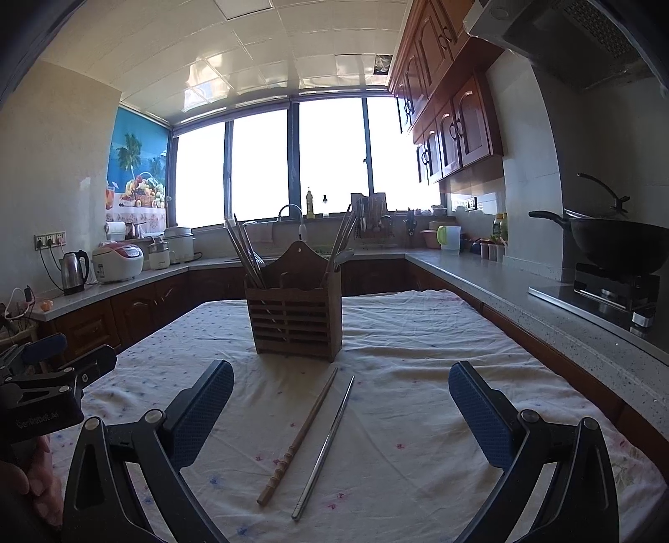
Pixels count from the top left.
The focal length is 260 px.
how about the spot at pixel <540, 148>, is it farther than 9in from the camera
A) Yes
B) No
A
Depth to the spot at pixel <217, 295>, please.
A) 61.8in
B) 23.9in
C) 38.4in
A
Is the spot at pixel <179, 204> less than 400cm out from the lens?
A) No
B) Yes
B
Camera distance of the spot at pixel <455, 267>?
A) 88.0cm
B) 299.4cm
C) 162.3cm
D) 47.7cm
A
